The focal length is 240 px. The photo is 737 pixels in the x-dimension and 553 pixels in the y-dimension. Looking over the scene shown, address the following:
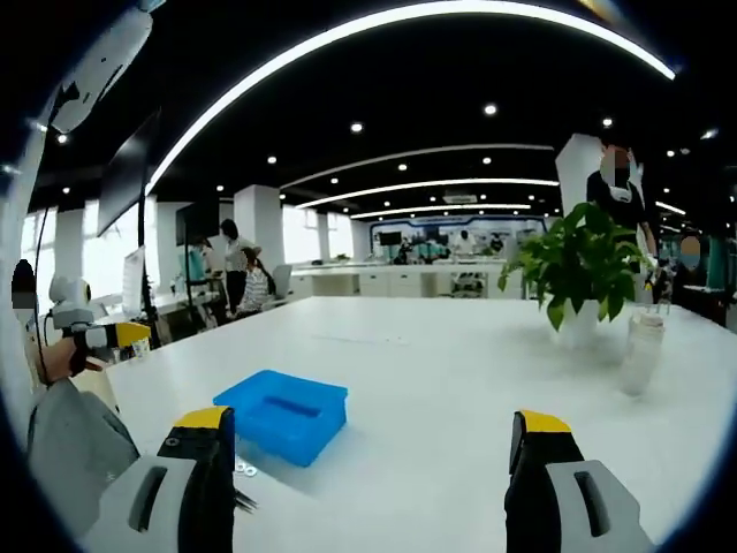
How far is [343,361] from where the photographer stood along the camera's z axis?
533 millimetres

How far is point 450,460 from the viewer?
0.222 m

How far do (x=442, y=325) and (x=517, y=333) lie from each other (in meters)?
0.243

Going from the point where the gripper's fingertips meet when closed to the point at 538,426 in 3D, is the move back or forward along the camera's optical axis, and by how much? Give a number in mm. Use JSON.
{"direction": "back", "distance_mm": 52}

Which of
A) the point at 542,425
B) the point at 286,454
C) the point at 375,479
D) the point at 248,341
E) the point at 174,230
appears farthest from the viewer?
the point at 174,230

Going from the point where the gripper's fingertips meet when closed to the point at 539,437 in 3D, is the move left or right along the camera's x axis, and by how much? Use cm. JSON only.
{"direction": "right", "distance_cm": 6.2}

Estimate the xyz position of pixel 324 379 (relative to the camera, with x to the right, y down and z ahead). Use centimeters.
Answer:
(-9.3, 16.4, 44.6)

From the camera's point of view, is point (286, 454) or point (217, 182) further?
point (217, 182)

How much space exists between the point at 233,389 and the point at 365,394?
0.714ft

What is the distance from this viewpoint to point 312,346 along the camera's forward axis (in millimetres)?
629

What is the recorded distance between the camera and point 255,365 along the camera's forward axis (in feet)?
1.655

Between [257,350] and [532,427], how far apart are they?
0.653 meters

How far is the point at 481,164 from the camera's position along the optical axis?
3744 mm

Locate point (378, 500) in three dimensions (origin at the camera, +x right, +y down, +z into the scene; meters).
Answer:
(0.006, 0.203, 0.176)

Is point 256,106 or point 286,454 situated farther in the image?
point 256,106

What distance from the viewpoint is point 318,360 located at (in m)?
0.540

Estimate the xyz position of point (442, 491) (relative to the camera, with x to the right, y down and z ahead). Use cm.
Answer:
(7.2, 19.9, 17.9)

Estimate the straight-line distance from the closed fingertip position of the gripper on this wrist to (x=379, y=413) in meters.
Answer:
0.238

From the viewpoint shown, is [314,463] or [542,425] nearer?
[542,425]

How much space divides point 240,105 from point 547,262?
3.108 metres

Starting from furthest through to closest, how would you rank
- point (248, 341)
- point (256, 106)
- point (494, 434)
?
1. point (256, 106)
2. point (248, 341)
3. point (494, 434)

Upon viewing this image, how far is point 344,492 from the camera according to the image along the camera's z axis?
7.40 inches

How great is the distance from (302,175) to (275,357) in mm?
4243

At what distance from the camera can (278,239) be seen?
431.0 centimetres

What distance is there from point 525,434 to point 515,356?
1.583 ft

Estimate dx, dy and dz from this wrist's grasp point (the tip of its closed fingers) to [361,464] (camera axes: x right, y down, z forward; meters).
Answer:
(-0.016, 0.133, 0.104)

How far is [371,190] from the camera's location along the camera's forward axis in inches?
187.97
